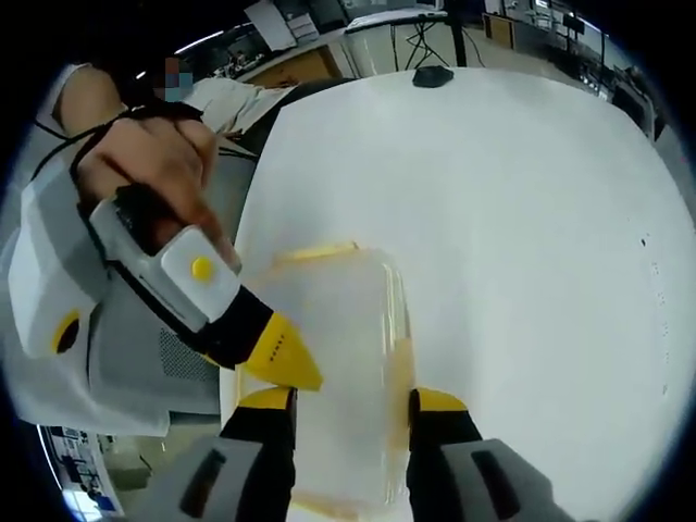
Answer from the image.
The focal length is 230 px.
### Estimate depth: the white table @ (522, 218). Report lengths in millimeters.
178 mm

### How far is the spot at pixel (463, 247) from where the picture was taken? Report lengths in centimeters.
19.1 cm

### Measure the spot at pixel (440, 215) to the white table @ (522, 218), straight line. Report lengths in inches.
3.5 in

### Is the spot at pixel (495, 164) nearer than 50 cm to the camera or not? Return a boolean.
true

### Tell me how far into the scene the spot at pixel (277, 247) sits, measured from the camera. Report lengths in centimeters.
26.2 cm

